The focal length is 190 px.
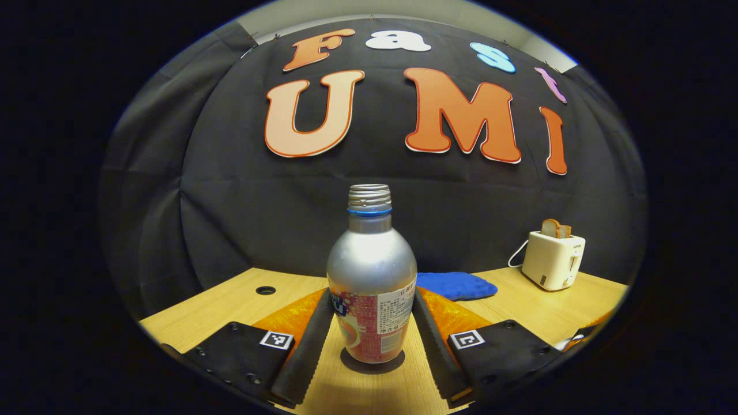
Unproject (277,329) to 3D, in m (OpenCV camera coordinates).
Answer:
(-0.051, 0.075, 0.072)

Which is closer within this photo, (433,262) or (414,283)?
(414,283)

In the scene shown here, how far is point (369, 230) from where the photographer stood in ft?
0.342

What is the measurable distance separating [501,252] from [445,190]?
1.021ft

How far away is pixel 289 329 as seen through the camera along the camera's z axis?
0.075 metres

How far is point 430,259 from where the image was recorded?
462 mm

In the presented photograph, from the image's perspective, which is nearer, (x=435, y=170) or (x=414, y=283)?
(x=414, y=283)

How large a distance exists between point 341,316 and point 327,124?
17.54 inches

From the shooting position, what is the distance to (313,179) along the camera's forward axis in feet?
1.386

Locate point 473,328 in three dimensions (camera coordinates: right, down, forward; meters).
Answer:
(0.057, 0.072, 0.068)

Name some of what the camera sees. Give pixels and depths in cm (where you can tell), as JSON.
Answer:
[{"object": "water bottle", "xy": [371, 277]}, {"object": "blue cloth", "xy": [455, 285], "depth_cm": 35.8}, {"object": "table", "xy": [230, 302], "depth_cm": 27.5}, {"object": "toaster", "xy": [553, 259]}]

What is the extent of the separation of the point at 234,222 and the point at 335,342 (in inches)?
18.13

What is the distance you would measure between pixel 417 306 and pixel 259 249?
503 mm

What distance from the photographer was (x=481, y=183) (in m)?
0.417

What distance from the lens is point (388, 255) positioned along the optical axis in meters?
0.100

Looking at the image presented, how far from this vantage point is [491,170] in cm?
40.9

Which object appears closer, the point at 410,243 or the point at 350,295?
the point at 350,295

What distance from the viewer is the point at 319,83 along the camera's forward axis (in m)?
0.389
